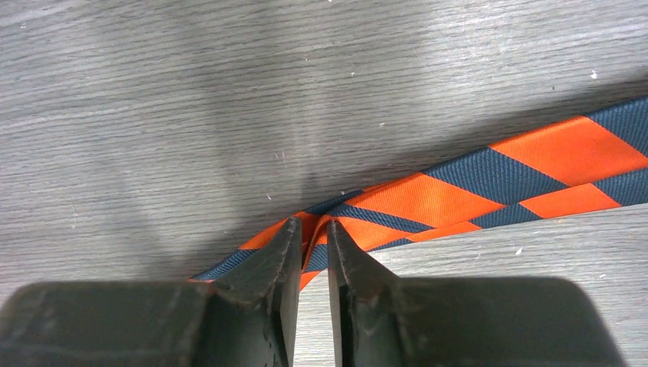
(1) depth from camera for the orange-and-navy striped fabric necktie
No need to be exact. Spell it out.
Solution: Thirteen centimetres
(2) For alignment with the orange-and-navy striped fabric necktie, what lateral step should the arm take? No need to be exact. Spell it out.
Solution: Ten centimetres right
